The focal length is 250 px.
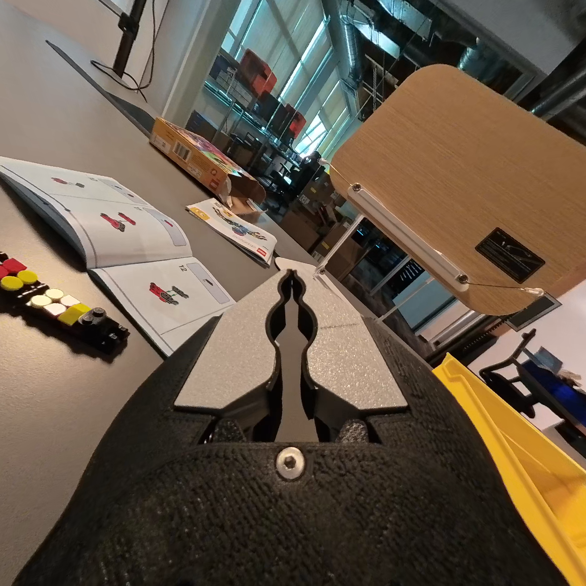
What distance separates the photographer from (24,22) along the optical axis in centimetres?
47.3

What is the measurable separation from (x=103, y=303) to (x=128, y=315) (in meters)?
0.017

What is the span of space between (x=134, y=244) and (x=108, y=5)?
355.1 cm

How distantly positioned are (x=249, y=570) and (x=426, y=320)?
4417 mm

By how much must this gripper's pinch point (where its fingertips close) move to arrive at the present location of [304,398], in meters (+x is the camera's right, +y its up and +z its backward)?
(0.010, -0.107, -0.064)

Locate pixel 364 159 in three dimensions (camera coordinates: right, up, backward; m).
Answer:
(0.111, 0.207, -0.380)

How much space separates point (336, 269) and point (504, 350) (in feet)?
8.599

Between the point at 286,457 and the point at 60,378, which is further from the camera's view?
the point at 60,378

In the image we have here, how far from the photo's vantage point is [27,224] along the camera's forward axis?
0.173 metres

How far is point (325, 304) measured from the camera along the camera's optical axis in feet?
0.338

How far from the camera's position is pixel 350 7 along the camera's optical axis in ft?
11.013

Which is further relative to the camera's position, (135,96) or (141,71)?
(141,71)

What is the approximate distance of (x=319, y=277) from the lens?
478 mm

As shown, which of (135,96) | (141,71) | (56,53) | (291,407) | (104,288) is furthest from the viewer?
(141,71)

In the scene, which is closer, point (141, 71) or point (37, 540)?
point (37, 540)

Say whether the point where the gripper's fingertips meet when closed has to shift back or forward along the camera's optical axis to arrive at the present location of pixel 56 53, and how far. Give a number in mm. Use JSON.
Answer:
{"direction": "forward", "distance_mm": 314}

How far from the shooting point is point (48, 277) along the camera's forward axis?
0.511 feet

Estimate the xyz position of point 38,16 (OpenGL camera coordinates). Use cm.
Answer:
(-200.5, 217.8, -193.6)

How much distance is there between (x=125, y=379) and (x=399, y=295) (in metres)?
5.054

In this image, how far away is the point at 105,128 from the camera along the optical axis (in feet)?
1.209

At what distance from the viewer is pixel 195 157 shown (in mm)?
426

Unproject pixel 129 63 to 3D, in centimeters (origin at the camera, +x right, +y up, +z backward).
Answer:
(-171.5, 241.0, -258.0)

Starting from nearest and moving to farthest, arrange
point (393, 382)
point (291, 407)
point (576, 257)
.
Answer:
point (393, 382), point (291, 407), point (576, 257)

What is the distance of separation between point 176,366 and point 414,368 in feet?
0.240

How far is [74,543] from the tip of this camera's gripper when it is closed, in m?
0.130

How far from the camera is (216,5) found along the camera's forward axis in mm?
2501

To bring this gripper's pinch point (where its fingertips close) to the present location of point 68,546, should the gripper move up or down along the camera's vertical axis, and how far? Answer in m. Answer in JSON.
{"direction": "down", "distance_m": 0.058}
